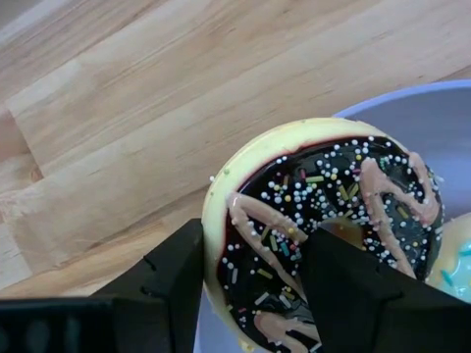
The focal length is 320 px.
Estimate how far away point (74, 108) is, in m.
0.156
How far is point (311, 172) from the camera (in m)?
0.087
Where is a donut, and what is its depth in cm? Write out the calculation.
Location: (324, 172)
Edges: (210, 300), (416, 153)
Span in pixels = sqrt((416 - 210)^2 + (300 - 153)^2) = 253 px
Physical span: about 7.5 cm
Distance = focal length * physical span / span in pixels = 320 * 7.5 / 253 = 9.5 cm
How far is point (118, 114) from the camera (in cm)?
15.3
